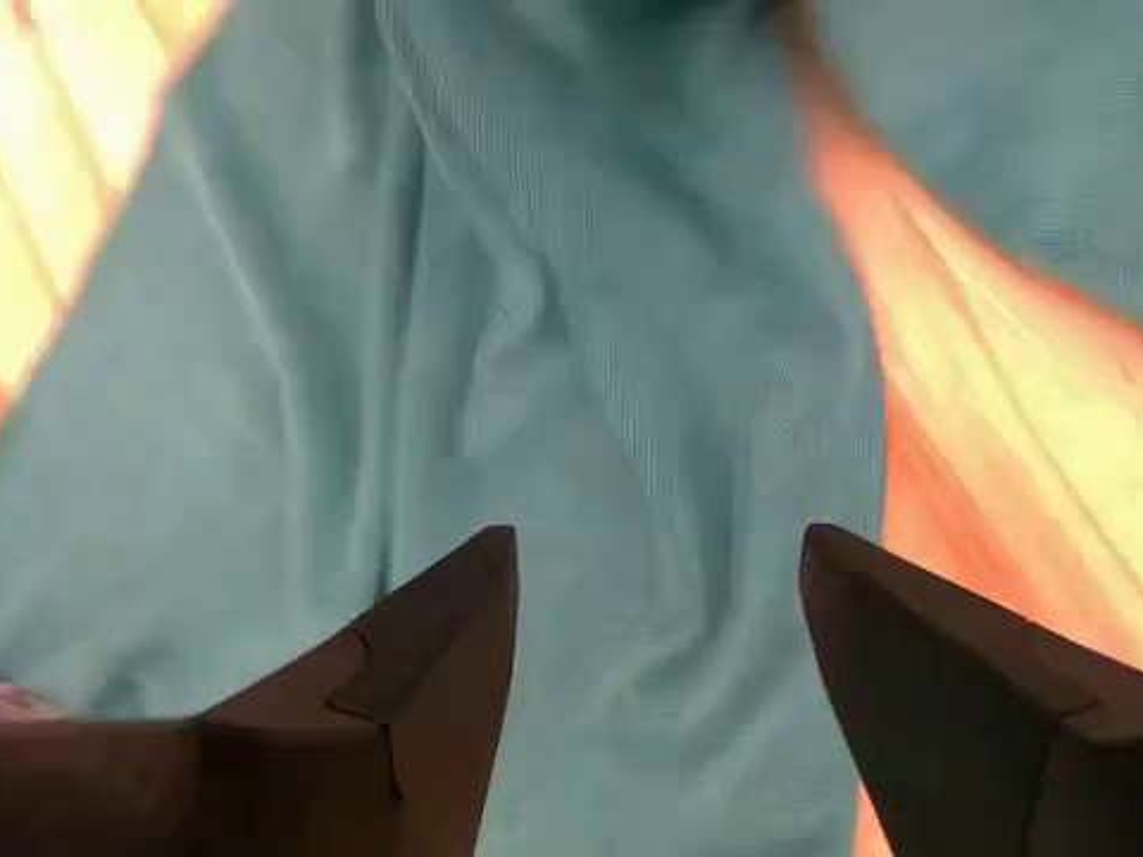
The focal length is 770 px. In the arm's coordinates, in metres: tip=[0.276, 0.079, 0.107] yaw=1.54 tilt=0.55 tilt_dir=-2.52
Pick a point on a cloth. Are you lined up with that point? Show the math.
Cloth: at (472, 305)
Where the gripper would land: (776, 524)
Gap right in the picture ≈ -0.095 m
Gap up in the picture ≈ 0.069 m
Picture right, in the arm's axes = (cos(yaw), sin(yaw)) = (cos(1.54), sin(1.54)) = (0.031, 1.000)
Picture up, in the arm's axes = (-sin(yaw), cos(yaw)) = (-1.000, 0.031)
Move = gap right · picture right + gap up · picture up = -0.095 · (0.031, 1.000) + 0.069 · (-1.000, 0.031) = (-0.072, -0.093) m
New position = tip + move = (0.276, 0.079) + (-0.072, -0.093) = (0.204, -0.014) m
Distance to move = √((-0.072)² + (-0.093)²) = 0.118 m
Lined up (within 0.02 m)? 0.118 ≥ 0.02, so no
